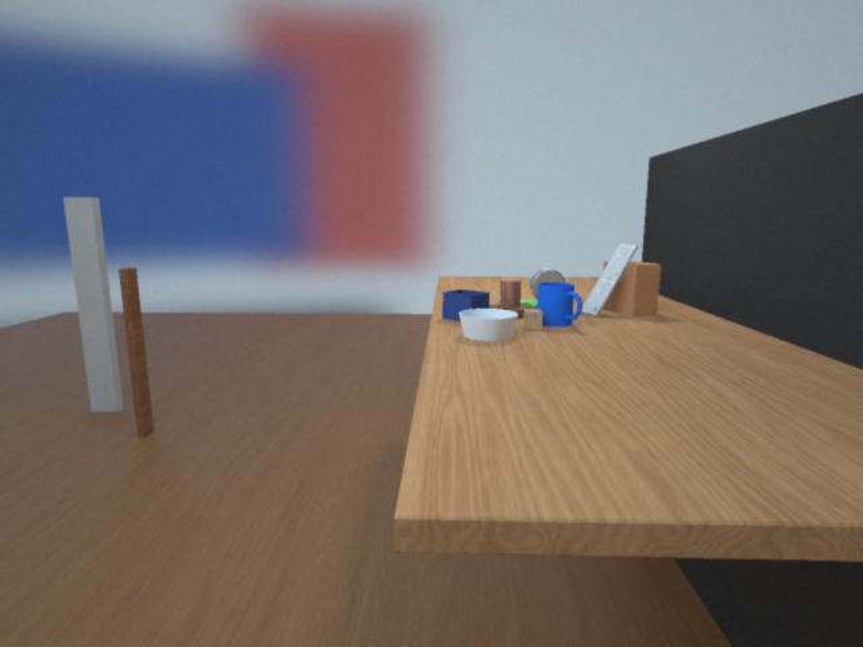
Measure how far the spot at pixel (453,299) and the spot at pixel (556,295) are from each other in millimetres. 209
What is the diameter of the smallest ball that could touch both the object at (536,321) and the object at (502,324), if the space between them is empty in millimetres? 46
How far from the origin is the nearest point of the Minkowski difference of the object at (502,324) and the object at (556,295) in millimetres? 96
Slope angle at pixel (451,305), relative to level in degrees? 90
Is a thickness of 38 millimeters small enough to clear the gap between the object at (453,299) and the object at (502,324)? yep
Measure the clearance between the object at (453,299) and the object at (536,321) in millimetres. 90
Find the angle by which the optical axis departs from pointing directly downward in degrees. 79
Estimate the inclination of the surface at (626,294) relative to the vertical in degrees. 0
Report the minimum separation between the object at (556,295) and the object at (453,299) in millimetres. 100
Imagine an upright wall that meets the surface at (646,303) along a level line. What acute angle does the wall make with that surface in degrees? 0
